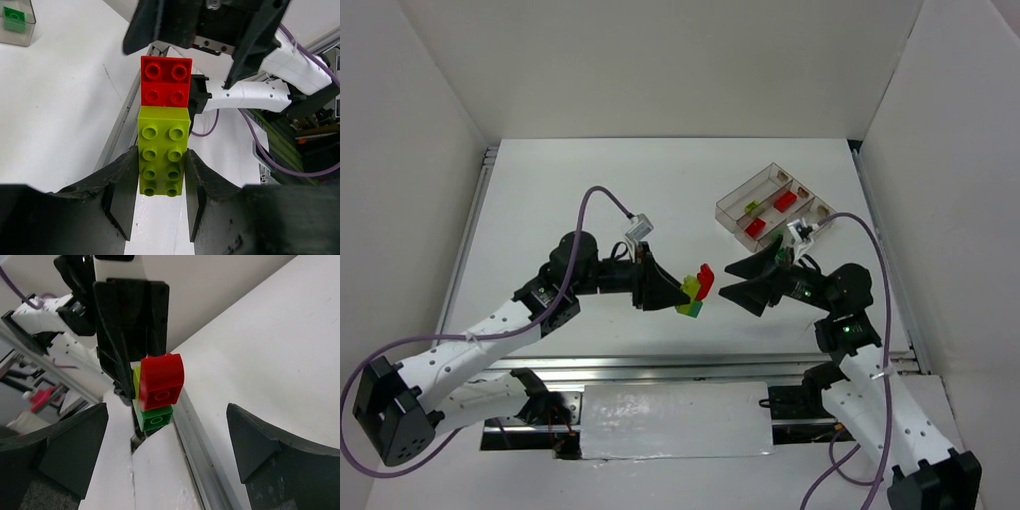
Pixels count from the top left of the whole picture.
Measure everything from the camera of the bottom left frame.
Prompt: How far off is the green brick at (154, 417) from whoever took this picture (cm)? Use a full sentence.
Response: The camera sees the green brick at (154, 417) at a depth of 20.4cm.

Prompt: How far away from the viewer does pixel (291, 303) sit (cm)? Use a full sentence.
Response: Pixel (291, 303) lies at roughly 58.5cm from the camera.

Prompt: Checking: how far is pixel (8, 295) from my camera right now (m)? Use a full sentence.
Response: Pixel (8, 295) appears at a camera distance of 0.619m.

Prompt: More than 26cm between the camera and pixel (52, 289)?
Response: yes

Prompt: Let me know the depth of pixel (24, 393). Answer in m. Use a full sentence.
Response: The depth of pixel (24, 393) is 1.364m.

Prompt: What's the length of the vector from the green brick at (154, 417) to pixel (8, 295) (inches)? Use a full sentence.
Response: The real-world distance between the green brick at (154, 417) and pixel (8, 295) is approximately 27.5in.

